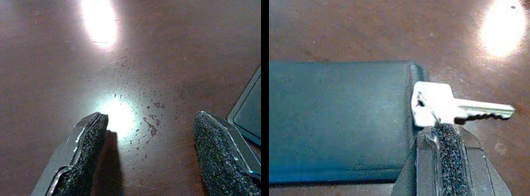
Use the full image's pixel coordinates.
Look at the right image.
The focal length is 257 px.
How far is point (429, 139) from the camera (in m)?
0.088
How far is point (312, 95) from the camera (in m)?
0.125
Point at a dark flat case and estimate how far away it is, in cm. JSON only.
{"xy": [309, 117], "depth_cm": 11.8}
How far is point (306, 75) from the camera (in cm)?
13.2
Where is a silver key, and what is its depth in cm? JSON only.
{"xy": [457, 108], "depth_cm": 11.8}
